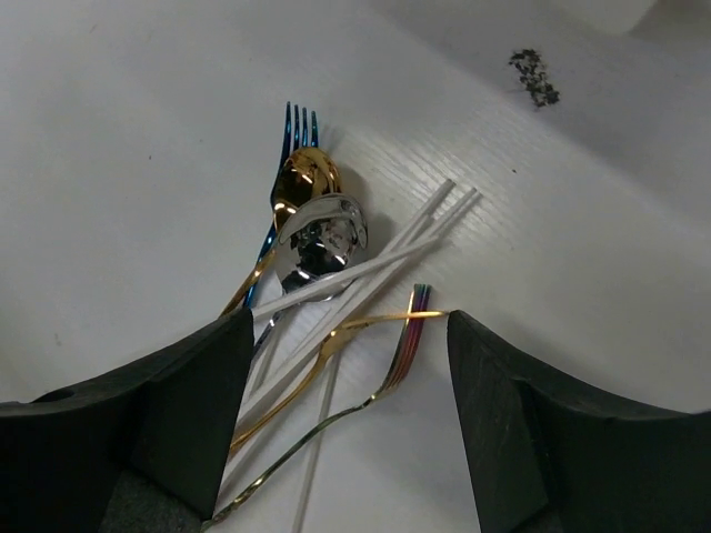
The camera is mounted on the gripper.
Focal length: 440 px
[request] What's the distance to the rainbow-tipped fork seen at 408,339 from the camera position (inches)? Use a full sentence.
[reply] In camera coordinates, the rainbow-tipped fork seen at 408,339 has a depth of 7.9 inches.
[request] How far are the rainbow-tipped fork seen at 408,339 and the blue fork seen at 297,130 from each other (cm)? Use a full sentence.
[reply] The distance separating the rainbow-tipped fork seen at 408,339 and the blue fork seen at 297,130 is roughly 11.9 centimeters.
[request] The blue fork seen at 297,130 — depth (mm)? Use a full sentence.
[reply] Relative to the camera, the blue fork seen at 297,130 sits at a depth of 223 millimeters.
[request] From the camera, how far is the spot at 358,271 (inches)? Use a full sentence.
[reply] From where the picture was taken, the spot at 358,271 is about 8.2 inches away.
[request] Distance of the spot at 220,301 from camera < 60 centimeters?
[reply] Yep
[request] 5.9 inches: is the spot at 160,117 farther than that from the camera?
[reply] Yep
